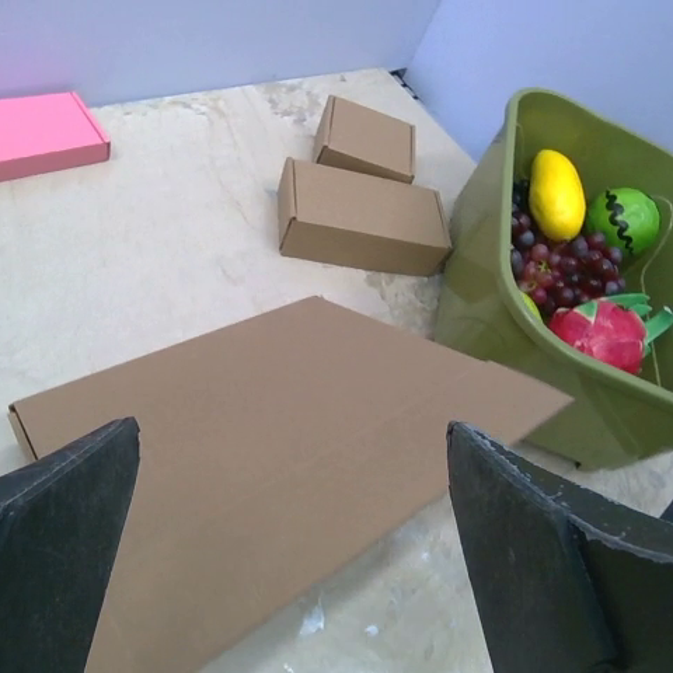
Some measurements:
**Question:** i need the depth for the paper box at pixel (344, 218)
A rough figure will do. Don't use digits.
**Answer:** fifty-six centimetres

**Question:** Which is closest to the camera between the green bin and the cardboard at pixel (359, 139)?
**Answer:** the green bin

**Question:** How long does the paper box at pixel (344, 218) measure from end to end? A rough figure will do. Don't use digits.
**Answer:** nineteen centimetres

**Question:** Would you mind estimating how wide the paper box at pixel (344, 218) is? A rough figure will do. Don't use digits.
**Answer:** ten centimetres

